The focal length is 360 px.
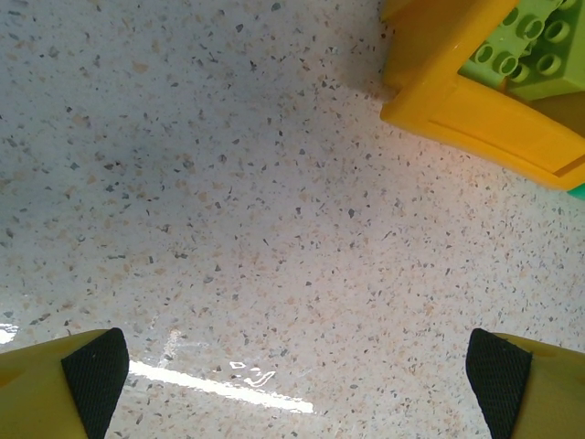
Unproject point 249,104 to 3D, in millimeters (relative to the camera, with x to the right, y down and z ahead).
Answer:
(-18, -48, 150)

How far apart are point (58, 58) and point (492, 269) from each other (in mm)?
239

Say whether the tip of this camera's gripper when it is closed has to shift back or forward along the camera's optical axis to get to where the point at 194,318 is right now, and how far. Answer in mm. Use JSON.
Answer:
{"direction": "forward", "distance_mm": 59}

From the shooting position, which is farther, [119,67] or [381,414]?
[381,414]

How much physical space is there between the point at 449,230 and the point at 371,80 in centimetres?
9.2

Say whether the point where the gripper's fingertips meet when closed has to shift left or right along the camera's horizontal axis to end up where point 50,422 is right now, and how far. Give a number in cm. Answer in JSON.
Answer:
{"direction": "left", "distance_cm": 4.7}

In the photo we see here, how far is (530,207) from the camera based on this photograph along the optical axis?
219 millimetres

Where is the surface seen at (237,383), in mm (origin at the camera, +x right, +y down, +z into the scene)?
(-25, 76, 163)

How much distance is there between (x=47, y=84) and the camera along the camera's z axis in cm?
12.4

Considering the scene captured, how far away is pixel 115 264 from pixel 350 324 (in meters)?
0.11

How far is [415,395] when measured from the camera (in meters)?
0.20

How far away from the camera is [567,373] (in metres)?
0.07

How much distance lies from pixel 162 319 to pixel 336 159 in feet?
0.34

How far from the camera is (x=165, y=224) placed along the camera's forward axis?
0.471 ft

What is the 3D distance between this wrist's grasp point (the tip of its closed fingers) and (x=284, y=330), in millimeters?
78

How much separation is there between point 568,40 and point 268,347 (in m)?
0.20

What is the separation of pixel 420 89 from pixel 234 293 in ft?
0.37

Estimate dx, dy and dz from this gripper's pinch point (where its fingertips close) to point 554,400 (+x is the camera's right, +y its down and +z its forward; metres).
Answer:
(0.046, -0.001, -0.029)

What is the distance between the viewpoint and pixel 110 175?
134 millimetres

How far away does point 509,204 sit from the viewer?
212mm

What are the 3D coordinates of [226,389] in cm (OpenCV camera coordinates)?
(-3.0, 7.8, 16.2)

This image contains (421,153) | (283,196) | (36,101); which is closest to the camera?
(36,101)

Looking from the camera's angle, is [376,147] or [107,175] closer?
[107,175]

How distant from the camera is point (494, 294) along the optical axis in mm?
217

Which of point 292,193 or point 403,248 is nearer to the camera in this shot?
point 292,193

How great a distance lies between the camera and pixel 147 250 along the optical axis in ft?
0.47

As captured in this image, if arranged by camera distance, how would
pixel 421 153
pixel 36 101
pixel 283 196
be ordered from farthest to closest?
pixel 421 153 → pixel 283 196 → pixel 36 101
